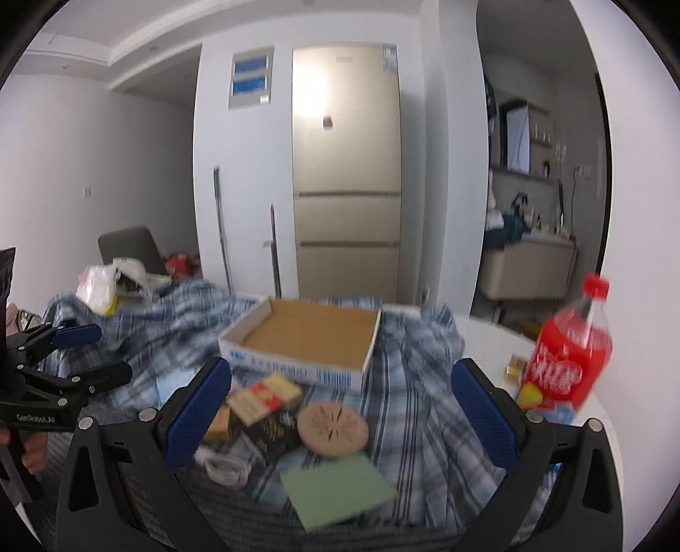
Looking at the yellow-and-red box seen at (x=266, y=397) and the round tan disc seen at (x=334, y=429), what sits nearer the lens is the round tan disc.
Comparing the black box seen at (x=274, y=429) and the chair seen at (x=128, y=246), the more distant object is the chair.
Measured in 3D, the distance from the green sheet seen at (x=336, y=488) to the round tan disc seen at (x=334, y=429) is 0.08 metres.
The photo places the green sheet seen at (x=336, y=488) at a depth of 0.19 metres.
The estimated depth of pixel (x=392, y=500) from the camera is 0.19 metres.
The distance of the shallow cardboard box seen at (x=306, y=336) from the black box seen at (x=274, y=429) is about 0.23 metres.
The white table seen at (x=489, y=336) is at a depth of 0.47 metres.
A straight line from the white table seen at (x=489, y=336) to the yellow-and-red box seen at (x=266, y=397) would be 0.44 metres long.
